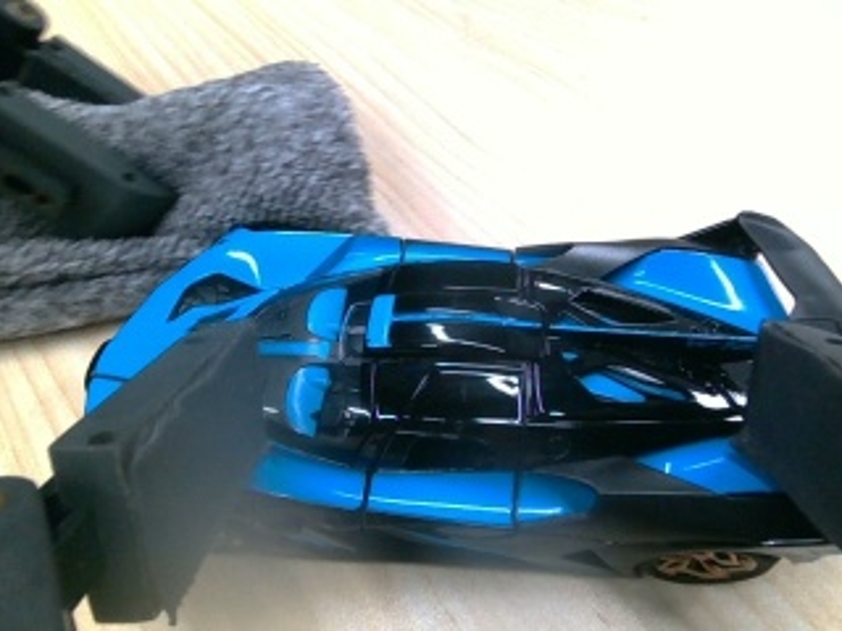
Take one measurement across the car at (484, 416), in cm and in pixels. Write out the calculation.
Physical span ≈ 6.0 cm
Edges: (480, 248), (489, 556)
Apparent span = √((489 - 480)² + (556 - 248)²) = 308 px
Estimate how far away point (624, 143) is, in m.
0.19
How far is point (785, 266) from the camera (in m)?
0.11
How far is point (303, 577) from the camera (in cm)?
10.6
